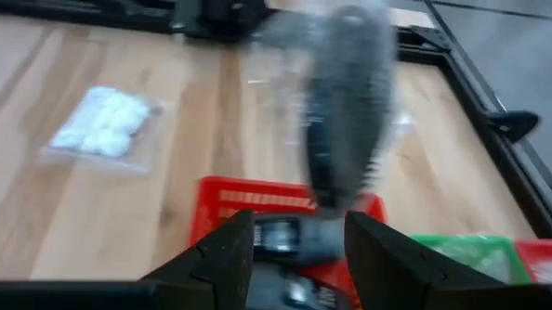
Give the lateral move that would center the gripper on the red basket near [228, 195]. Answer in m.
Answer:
0.047 m to the left
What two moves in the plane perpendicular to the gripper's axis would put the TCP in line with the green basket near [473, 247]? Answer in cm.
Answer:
15.6 cm to the right; 9.2 cm down
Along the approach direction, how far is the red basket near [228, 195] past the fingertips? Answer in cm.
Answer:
13.3 cm
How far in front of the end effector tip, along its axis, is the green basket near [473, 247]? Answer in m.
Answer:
0.113 m
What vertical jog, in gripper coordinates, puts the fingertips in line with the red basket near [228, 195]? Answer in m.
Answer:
0.055 m down
